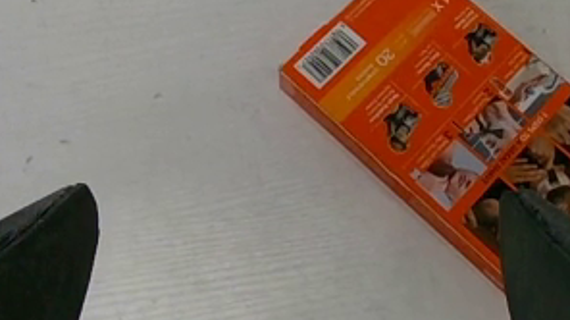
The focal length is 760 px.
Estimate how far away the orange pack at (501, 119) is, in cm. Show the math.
Real span ≈ 10.0 cm
Opposite edges: (420, 212), (547, 67)
Apparent span = sqrt((547 - 420)^2 + (212 - 67)^2) = 193 px
Depth = focal length * real span / apparent span = 760 * 10.0 / 193 = 39.4 cm
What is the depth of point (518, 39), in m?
0.416
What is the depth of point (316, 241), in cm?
37.4
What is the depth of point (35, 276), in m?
0.117
